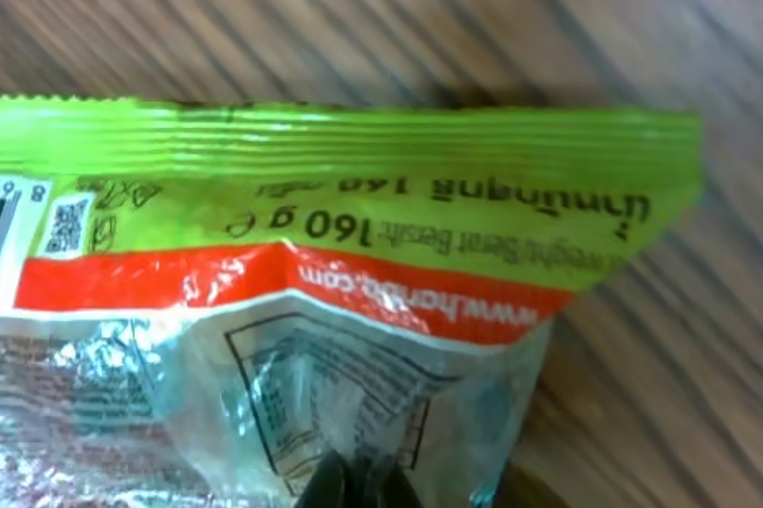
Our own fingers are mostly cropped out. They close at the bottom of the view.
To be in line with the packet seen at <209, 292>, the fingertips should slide 0.9 in left.
